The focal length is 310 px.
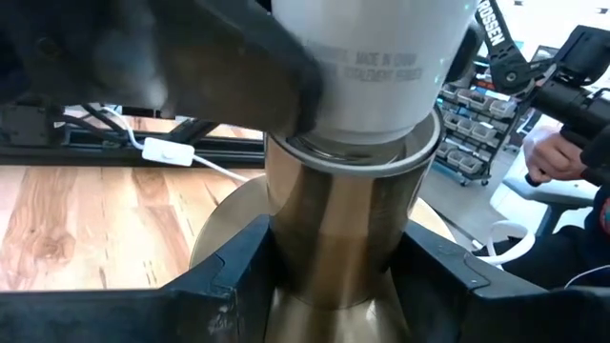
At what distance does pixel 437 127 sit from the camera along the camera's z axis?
0.209 feet

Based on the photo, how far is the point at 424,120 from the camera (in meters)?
0.065

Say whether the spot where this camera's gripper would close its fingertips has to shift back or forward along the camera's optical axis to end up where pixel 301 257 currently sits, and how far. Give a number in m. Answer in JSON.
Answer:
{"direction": "back", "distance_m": 0.030}

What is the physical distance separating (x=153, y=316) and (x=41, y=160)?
1.364 ft

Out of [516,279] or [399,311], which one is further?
[399,311]

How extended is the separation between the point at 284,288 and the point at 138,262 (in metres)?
0.227

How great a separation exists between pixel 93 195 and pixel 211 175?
14.4cm

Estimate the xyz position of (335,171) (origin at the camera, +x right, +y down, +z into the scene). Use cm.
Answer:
(0.5, 0.0, 6.0)

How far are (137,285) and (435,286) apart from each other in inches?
9.79

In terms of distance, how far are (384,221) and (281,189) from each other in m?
0.024

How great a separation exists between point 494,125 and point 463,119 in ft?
0.909

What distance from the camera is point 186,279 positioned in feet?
0.198

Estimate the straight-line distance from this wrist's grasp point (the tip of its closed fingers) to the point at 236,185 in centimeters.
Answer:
34.3

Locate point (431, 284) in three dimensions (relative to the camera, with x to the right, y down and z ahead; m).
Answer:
(0.029, 0.026, 0.073)

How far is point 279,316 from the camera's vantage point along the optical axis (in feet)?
0.292

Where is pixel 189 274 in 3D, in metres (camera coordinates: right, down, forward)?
(-0.024, 0.020, 0.062)

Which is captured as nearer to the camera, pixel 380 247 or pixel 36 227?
pixel 380 247

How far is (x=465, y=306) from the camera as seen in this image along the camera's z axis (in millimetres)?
61

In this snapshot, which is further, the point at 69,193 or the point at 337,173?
the point at 69,193

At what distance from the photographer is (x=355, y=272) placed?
7.9cm

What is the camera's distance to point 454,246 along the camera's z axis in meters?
0.078

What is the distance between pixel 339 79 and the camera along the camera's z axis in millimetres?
53

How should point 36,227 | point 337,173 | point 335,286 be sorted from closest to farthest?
point 337,173 < point 335,286 < point 36,227

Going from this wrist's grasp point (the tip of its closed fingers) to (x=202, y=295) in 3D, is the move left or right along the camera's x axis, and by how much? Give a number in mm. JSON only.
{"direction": "left", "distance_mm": 24}

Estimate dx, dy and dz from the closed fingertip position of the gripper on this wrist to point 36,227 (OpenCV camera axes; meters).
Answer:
(-0.246, 0.027, 0.156)

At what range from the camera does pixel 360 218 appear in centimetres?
6.7

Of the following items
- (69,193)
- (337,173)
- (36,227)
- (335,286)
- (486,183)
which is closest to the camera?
(337,173)
